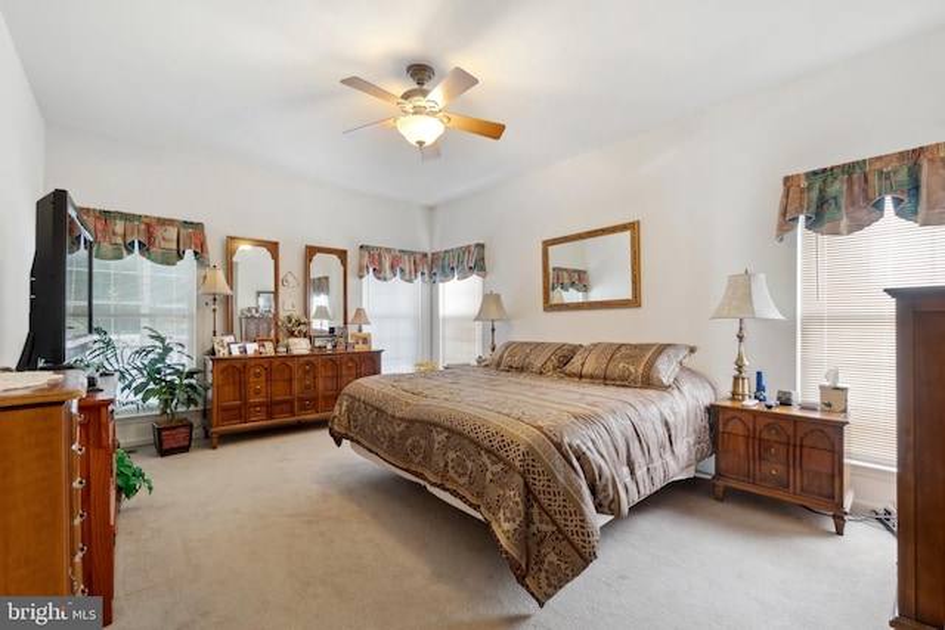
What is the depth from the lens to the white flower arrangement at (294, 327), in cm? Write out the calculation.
Edge pixels: (279, 325), (309, 325)
True span across the view ≈ 31.9 cm
Span in the image = 309 − 279 = 30 px
Focal length ≈ 430 px
Depth = focal length × true span ÷ span in the image = 430 × 31.9 ÷ 30 = 457.2 cm
